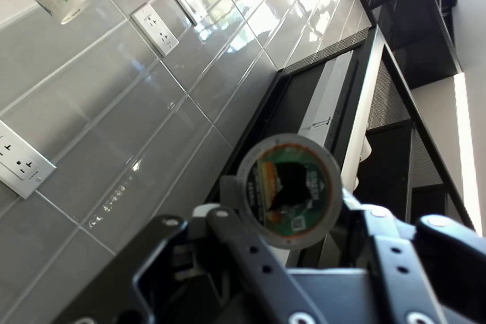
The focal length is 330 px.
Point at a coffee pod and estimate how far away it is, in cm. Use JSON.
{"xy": [292, 229], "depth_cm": 14.3}
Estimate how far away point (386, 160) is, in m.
0.84
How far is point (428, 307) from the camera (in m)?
0.07
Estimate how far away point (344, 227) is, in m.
0.14
